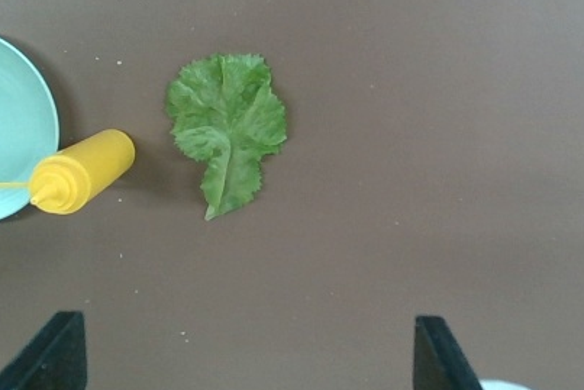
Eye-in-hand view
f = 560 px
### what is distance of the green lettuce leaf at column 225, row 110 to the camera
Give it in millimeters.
558 mm

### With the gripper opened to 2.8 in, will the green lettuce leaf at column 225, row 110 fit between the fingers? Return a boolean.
false

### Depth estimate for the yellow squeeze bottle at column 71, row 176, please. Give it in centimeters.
42.7 cm

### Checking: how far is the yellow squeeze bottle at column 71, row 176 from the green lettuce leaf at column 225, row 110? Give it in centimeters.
17.4 cm

